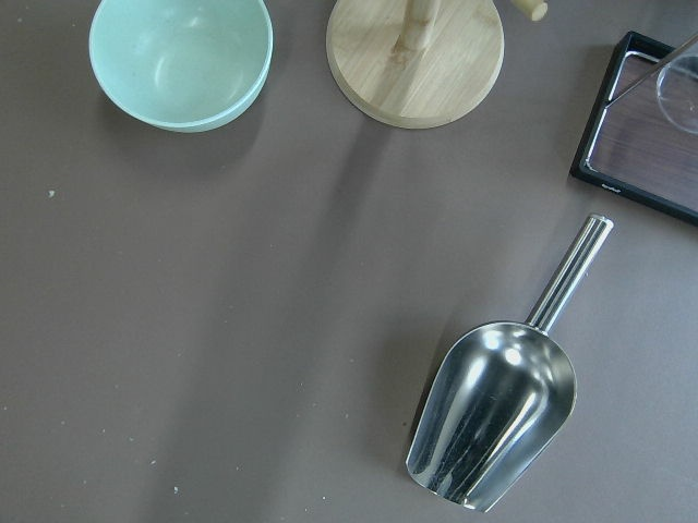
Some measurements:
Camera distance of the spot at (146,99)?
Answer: 39.6 cm
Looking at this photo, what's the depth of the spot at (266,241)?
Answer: 40.9 cm
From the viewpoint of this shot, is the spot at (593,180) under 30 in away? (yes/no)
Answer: Yes
